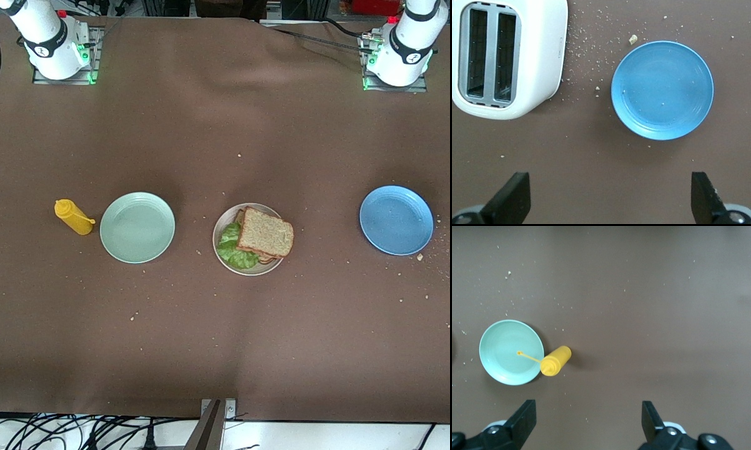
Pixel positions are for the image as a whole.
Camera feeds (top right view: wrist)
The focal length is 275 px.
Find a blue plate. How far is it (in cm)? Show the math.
Position in the image: (662, 89)
Edges: (611, 90), (713, 90)
Size in pixels = 713 - 611 = 102 px
Real size ≈ 19.7 cm
Distance = focal length × real size / size in pixels = 275 × 19.7 / 102 = 53.1 cm
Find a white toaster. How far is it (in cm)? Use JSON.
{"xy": [507, 43], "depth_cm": 41.0}
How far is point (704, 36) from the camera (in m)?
0.531
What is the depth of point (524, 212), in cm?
14.3
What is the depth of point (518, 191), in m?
0.136
